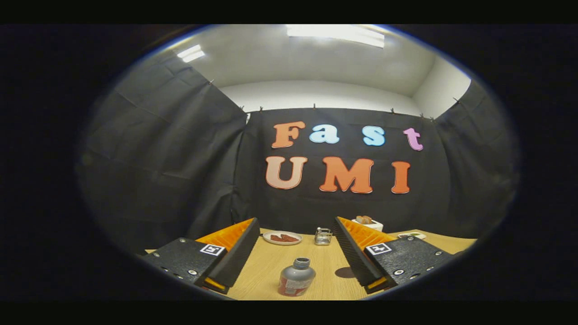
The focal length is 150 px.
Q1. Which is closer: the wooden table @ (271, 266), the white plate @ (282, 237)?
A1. the wooden table

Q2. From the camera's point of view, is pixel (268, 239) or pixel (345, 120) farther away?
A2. pixel (345, 120)

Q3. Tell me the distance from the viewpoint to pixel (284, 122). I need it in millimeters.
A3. about 1247 mm

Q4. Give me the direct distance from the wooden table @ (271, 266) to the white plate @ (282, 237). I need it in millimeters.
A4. about 319 mm

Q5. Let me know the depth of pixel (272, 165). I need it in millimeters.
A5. about 1179 mm

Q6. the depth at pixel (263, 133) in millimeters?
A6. about 1281 mm

